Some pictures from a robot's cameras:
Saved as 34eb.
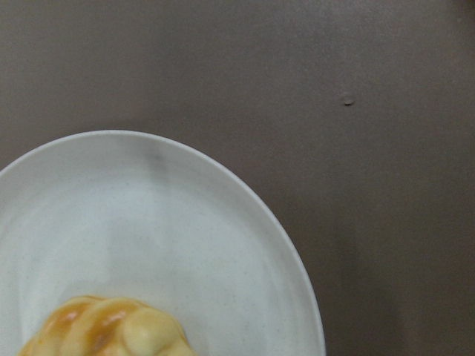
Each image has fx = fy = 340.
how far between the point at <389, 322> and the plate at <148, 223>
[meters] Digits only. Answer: 0.127
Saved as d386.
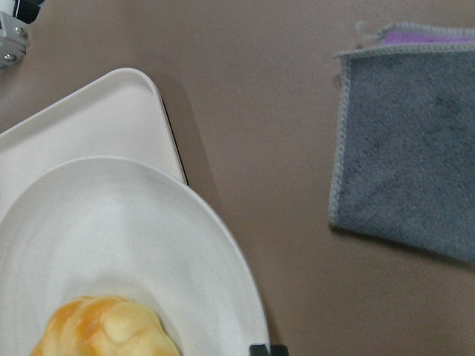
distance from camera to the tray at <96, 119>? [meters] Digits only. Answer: 0.291
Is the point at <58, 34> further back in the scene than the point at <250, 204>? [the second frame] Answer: yes
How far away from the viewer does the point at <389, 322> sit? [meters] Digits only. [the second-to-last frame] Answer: 0.158
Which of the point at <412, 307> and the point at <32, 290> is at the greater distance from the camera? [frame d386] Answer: point at <32, 290>
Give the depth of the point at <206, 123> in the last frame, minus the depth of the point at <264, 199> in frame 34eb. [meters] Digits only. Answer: 0.084
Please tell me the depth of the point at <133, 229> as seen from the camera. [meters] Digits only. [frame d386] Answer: 0.219
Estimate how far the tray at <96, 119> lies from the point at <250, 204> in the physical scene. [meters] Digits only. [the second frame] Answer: 0.154
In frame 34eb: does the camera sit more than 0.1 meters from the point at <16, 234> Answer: yes
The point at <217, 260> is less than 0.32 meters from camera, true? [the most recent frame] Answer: yes
